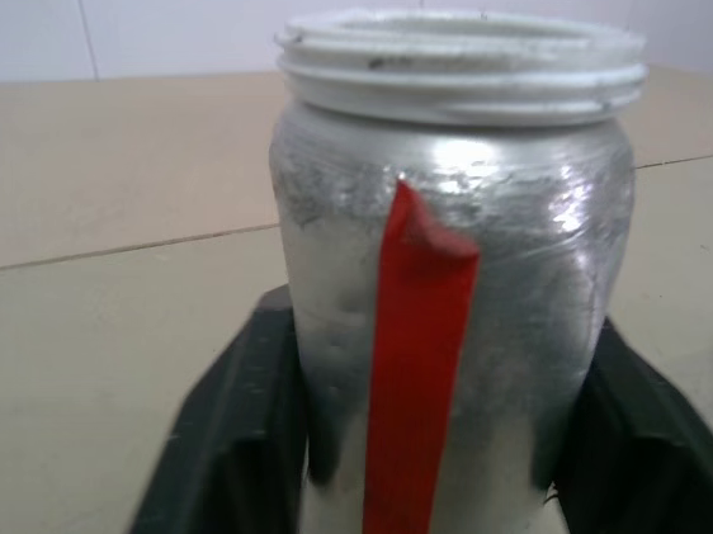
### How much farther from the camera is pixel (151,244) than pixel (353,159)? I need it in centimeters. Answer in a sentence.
From the camera, pixel (151,244) is more distant than pixel (353,159) by 18.5 cm.

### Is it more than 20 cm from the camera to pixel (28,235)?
yes

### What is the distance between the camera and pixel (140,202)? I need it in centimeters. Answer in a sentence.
From the lens, pixel (140,202) is about 28.1 cm away.

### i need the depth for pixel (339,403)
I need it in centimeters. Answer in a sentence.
The camera is separated from pixel (339,403) by 6.4 cm.

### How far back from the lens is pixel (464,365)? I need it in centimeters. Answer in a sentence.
The camera depth at pixel (464,365) is 5.7 cm.

